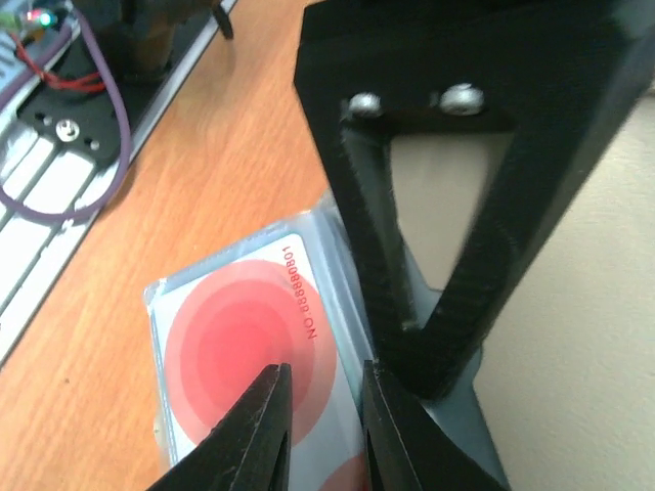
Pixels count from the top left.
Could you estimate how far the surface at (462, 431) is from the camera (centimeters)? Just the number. 8.2
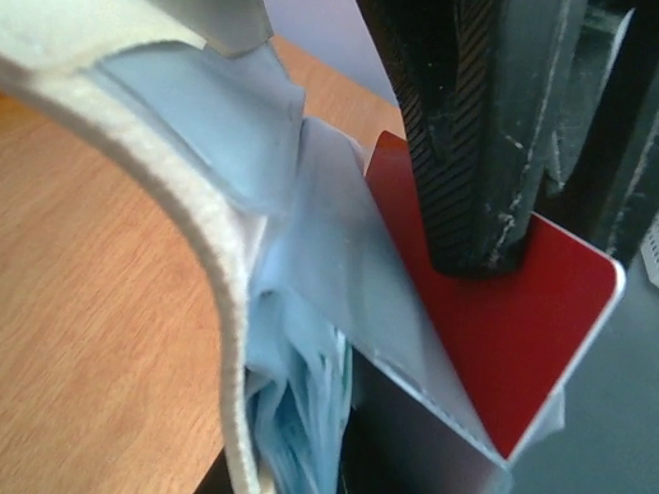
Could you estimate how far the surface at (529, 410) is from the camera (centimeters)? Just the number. 6.3
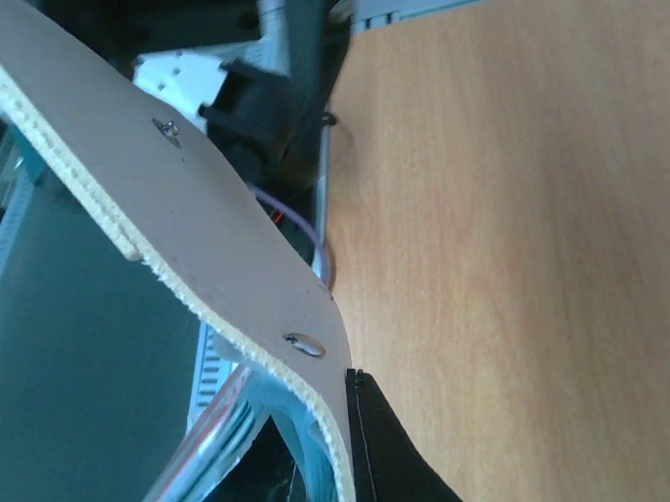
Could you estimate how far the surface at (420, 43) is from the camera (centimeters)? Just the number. 51.0
